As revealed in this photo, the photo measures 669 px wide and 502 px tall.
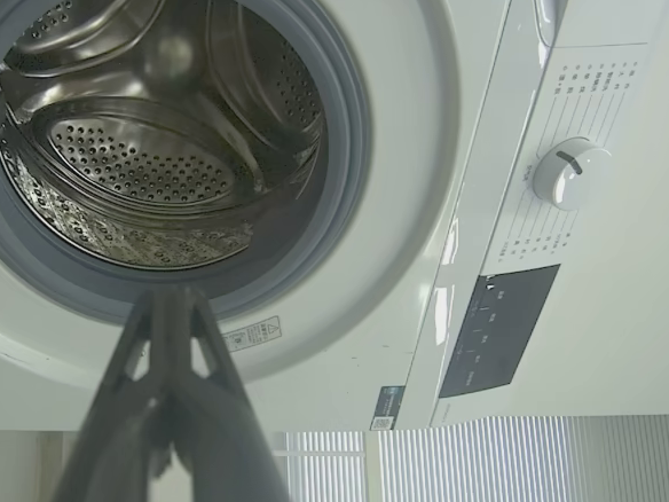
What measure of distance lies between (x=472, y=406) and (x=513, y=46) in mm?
383

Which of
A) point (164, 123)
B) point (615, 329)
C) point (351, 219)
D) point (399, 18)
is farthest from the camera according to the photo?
point (164, 123)

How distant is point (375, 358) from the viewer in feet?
1.911

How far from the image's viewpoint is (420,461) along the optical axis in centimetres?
232.1

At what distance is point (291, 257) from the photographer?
521mm

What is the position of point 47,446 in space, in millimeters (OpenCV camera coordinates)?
(-927, 646, 1674)

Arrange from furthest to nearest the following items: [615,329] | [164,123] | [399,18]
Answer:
[164,123]
[615,329]
[399,18]

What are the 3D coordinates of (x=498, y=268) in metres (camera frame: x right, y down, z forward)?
(0.145, 0.017, 0.567)

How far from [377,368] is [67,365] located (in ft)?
1.036

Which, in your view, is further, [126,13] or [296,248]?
[126,13]

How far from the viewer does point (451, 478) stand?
92.01 inches

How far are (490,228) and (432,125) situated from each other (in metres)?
0.117

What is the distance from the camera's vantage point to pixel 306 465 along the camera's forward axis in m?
2.169

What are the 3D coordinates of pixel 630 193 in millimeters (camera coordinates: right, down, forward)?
(256, -51, 572)

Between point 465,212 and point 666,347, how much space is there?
34.3cm

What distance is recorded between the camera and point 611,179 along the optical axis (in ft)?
1.813

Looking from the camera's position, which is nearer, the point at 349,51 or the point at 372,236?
the point at 349,51

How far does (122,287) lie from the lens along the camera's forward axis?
52.9 cm

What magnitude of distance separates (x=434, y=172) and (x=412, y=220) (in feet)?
0.150

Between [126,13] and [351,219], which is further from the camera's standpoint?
[126,13]

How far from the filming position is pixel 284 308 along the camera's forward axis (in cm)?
54.7

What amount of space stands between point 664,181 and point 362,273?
277 millimetres

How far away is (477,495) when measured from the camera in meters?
2.346
